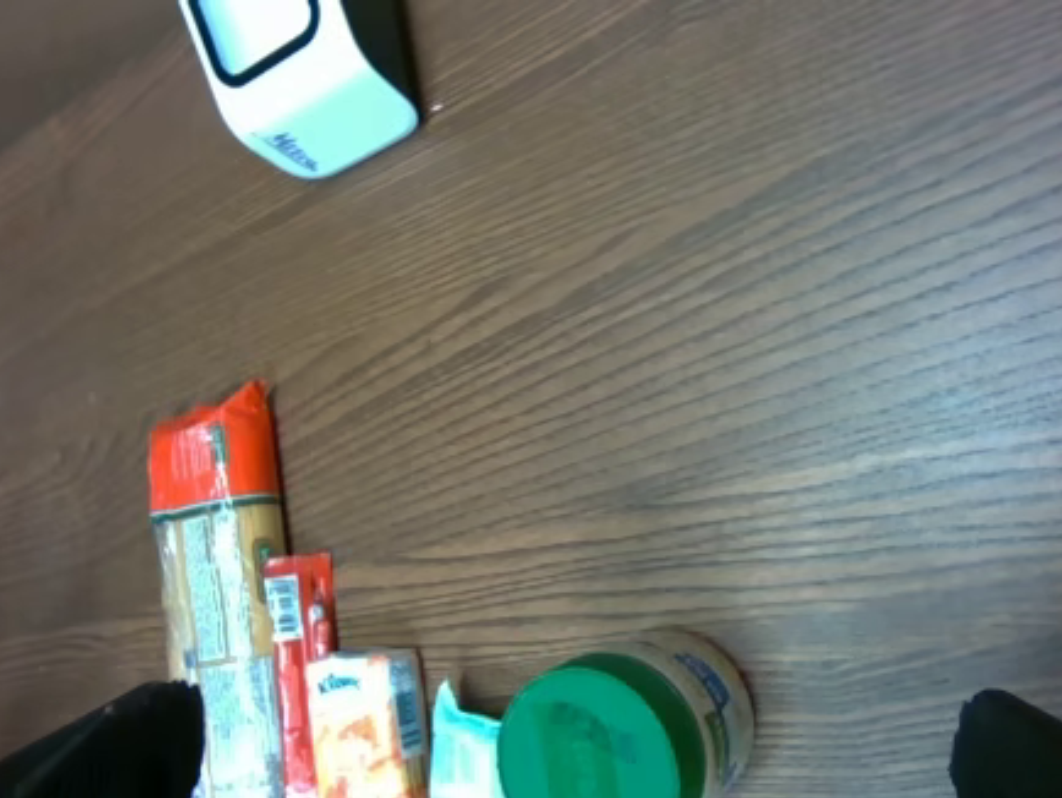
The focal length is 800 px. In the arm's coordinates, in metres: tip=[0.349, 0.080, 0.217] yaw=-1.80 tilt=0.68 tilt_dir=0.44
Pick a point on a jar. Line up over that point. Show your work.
Jar: at (617, 752)
Where the gripper would land: (854, 577)
Error right in the image: about -0.060 m
Error up in the image: about -0.050 m
Image right, in the arm's axes = (cos(yaw), sin(yaw)) = (cos(-1.80), sin(-1.80)) = (-0.227, -0.974)
Image up, in the arm's axes = (-sin(yaw), cos(yaw)) = (0.974, -0.227)
Move = error right * image right + error up * image up = -0.060 * (-0.227, -0.974) + (-0.050) * (0.974, -0.227) = (-0.035, 0.070) m
Goal = tip + move = (0.349, 0.080) + (-0.035, 0.070) = (0.314, 0.150) m
Distance to move = sqrt((-0.035)^2 + 0.070^2) = 0.078 m
Lined up to begin with (within 0.02 m)? 0.078 >= 0.02, so no
